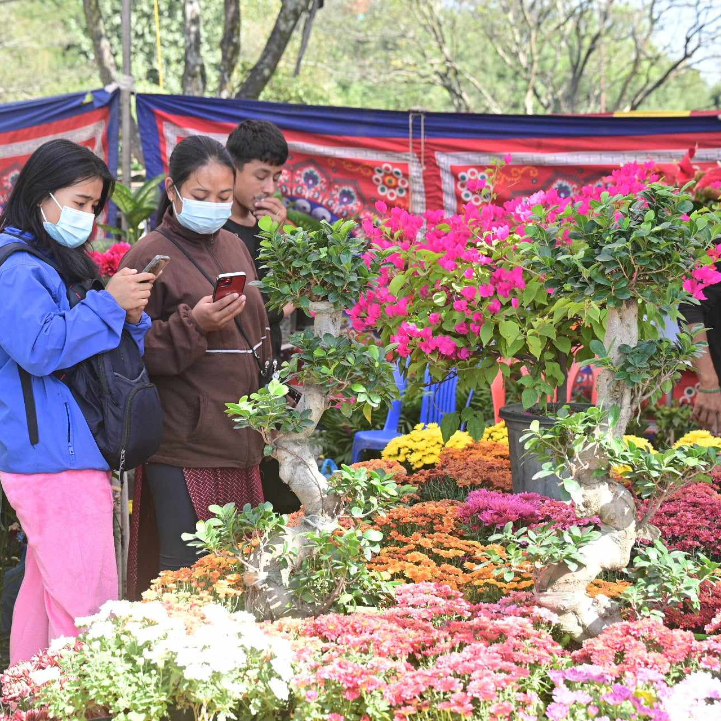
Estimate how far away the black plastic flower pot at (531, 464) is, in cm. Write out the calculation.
Edges: (551, 403), (551, 498)
Physical size: about 30.1 cm
Size in the image = 498 - 403 = 95 px
Focal length: about 1000 px
Depth = focal length * physical size / size in the image = 1000 * 30.1 / 95 = 316.8 cm
